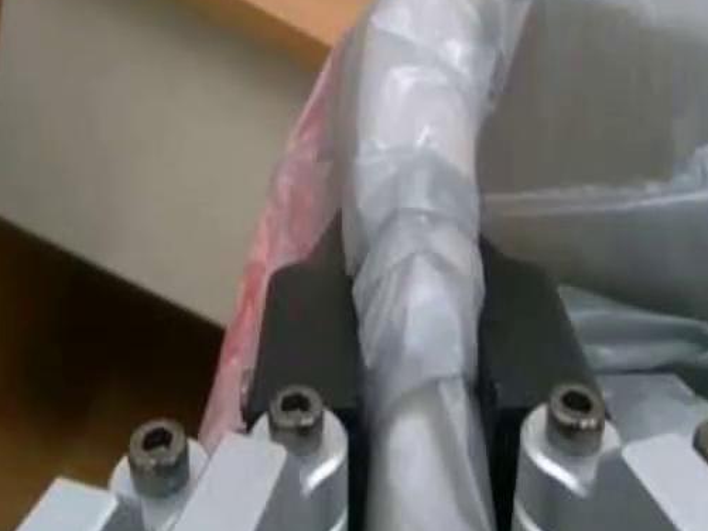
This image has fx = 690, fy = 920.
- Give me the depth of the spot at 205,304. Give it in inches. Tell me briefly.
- 17.2 in, roughly.
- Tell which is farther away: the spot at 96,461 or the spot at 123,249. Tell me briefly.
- The spot at 96,461 is the farther one.
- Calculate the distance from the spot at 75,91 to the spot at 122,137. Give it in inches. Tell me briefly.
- Approximately 1.3 in.
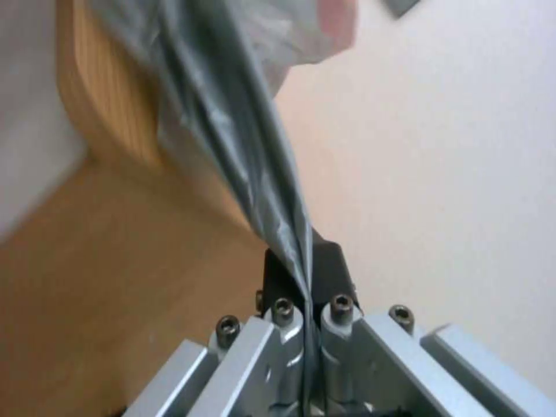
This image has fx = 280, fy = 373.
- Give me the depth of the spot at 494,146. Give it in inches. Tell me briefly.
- 12.9 in, roughly.
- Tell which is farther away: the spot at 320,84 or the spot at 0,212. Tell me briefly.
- The spot at 320,84 is the farther one.
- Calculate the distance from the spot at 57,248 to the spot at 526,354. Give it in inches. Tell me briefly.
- Approximately 15.6 in.
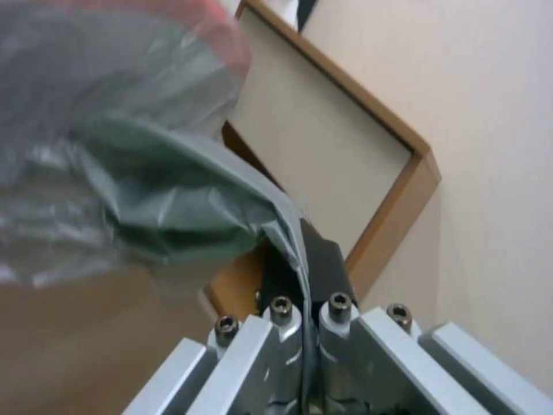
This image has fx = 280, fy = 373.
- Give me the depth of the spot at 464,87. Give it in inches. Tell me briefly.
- 23.2 in, roughly.
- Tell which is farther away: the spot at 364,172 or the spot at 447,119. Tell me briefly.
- The spot at 447,119 is the farther one.
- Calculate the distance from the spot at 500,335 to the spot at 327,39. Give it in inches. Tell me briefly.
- Approximately 25.9 in.
